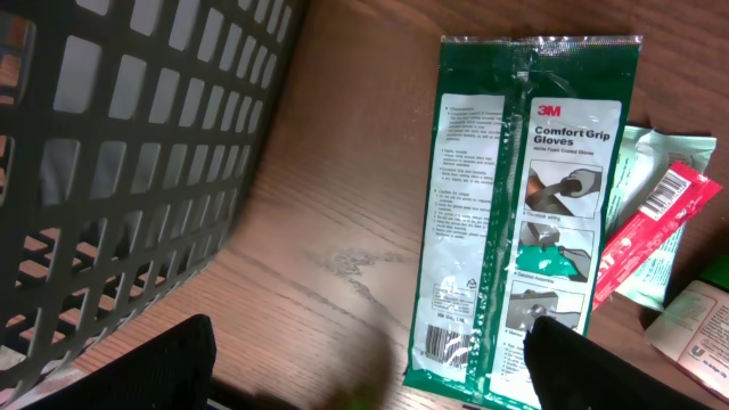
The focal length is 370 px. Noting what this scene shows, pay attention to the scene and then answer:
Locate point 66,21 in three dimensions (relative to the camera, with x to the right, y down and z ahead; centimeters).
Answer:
(-9.7, -6.0, 11.8)

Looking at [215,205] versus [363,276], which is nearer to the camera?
[215,205]

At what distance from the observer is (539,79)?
277 mm

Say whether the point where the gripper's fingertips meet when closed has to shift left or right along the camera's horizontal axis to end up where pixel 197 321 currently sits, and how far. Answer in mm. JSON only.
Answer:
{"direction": "left", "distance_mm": 42}

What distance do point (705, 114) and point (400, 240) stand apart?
0.828 ft

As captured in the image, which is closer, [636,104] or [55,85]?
[55,85]

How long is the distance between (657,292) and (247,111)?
33.7 cm

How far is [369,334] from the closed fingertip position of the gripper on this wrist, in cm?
26.3

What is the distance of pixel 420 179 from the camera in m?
0.320

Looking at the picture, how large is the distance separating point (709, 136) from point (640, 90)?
60 mm

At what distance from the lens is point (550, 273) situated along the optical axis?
0.914 feet

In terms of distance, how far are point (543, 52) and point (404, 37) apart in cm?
11.0

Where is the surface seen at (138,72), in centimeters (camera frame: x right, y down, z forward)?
(-9.7, -5.7, 15.5)

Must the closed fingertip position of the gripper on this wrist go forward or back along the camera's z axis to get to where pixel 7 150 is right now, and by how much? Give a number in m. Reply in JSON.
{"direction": "forward", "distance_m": 0.022}

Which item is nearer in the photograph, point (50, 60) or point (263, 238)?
point (50, 60)

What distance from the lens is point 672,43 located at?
0.275 metres

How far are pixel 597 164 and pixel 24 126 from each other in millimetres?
313

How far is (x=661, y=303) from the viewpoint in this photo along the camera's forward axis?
27.8cm

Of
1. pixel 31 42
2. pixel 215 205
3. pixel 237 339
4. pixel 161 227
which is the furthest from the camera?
pixel 237 339

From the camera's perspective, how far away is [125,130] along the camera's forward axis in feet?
0.524

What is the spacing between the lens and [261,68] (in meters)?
0.267

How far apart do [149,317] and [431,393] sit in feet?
0.975

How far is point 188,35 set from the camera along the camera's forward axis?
177mm

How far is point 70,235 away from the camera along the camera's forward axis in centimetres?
15.0

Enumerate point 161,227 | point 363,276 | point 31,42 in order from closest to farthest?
1. point 31,42
2. point 161,227
3. point 363,276

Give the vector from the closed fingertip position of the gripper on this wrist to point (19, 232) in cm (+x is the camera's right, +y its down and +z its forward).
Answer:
(-12.0, -2.4, 3.3)

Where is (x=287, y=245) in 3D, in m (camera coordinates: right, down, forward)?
(-0.075, 0.037, 0.349)
